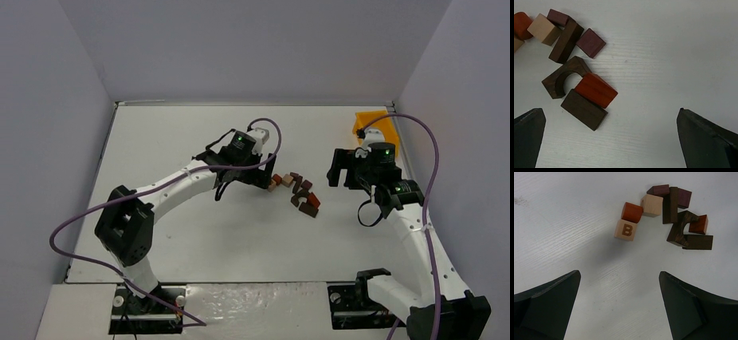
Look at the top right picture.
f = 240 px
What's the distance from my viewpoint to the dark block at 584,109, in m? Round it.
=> 0.33 m
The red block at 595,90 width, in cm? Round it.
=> 3 cm
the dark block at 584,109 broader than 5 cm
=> No
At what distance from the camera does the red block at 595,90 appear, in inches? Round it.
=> 13 in
